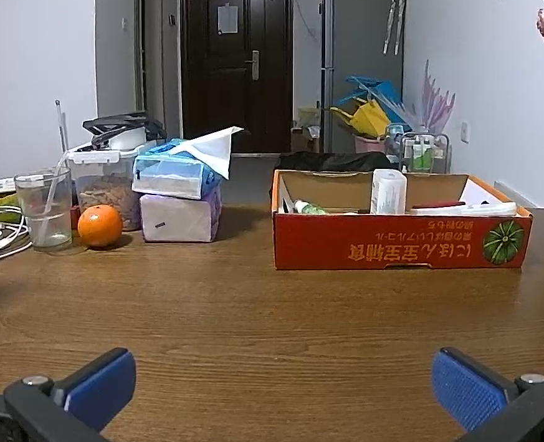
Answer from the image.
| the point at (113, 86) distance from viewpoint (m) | 3.00 |
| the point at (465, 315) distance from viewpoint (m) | 0.45 |
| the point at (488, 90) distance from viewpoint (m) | 1.72 |
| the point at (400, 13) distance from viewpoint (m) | 2.94 |
